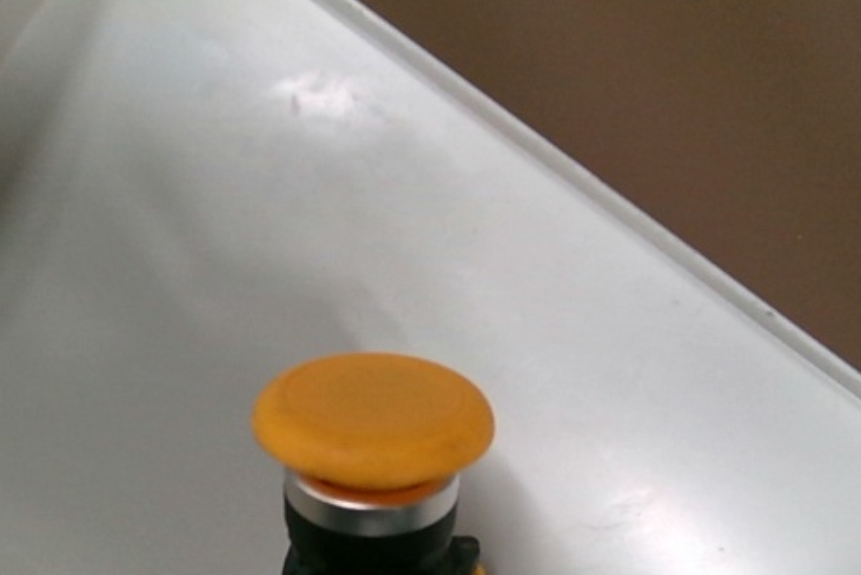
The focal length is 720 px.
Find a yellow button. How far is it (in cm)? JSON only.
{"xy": [350, 419], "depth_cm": 10.9}
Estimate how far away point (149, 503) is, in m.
0.17
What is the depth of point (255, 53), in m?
0.16
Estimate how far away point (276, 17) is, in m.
0.16
